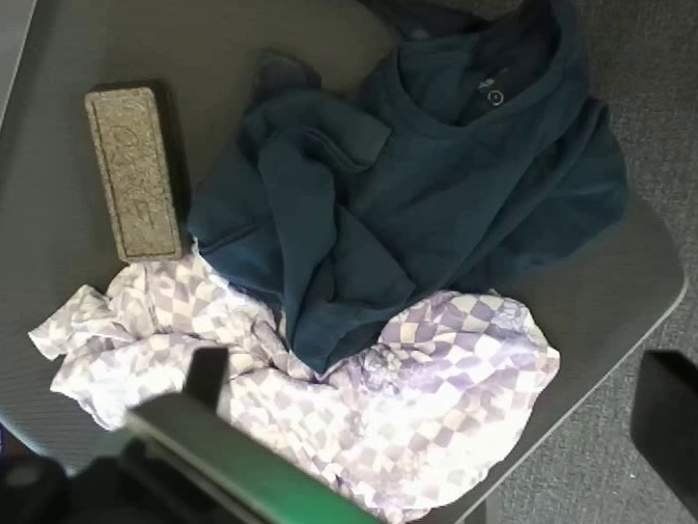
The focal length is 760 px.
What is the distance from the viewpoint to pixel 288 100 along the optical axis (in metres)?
0.48

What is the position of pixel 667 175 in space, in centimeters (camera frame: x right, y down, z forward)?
(51.2, -13.9, 127.6)

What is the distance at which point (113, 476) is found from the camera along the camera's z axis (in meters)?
0.11

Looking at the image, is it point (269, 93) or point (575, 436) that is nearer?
point (269, 93)

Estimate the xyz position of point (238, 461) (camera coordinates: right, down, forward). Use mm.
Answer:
(-15, 27, 102)

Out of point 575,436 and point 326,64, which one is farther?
point 575,436

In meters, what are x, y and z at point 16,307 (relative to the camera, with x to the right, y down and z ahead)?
(-0.266, 0.036, 0.591)

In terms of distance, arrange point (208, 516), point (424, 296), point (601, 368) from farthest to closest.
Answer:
point (601, 368) > point (424, 296) > point (208, 516)

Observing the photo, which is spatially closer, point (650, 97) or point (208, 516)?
point (208, 516)

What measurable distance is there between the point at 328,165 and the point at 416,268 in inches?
3.39

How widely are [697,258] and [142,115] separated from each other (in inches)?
43.42

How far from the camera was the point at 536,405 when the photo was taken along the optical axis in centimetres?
56.1

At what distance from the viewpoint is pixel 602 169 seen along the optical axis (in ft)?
1.62

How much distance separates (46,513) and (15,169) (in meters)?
0.50

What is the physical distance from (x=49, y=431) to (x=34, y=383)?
0.05m

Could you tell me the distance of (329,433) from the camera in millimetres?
567

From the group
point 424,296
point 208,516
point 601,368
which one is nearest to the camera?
point 208,516

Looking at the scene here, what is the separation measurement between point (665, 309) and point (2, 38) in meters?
0.82

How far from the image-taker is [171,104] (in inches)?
20.20

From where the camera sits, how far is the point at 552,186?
0.48m

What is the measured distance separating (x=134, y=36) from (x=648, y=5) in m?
0.93

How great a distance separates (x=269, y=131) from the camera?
49.0cm

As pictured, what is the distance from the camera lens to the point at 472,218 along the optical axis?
478 mm
